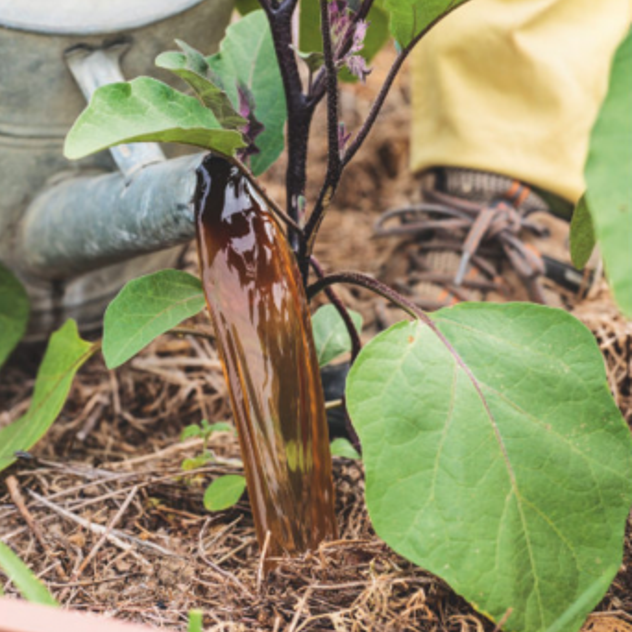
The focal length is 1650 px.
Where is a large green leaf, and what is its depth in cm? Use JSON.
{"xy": [8, 437], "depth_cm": 89.3}
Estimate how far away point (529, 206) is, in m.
1.065
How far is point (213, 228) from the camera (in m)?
0.780
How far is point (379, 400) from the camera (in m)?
0.741
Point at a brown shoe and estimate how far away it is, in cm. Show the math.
Location: (479, 243)
Edges: (377, 228), (586, 274)
Size in pixels = √((586 - 377)² + (274 - 228)²) = 214 px
Physical size ≈ 13.6 cm
Distance from the camera = focal length · physical size / size in pixels = 1650 · 13.6 / 214 = 104.9 cm
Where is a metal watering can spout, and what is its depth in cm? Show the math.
Location: (109, 196)
Edges: (76, 274), (126, 47)
Size in pixels = √((126 - 76)² + (274 - 47)²) = 232 px
Physical size ≈ 12.3 cm
Distance from the camera = focal length · physical size / size in pixels = 1650 · 12.3 / 232 = 87.5 cm
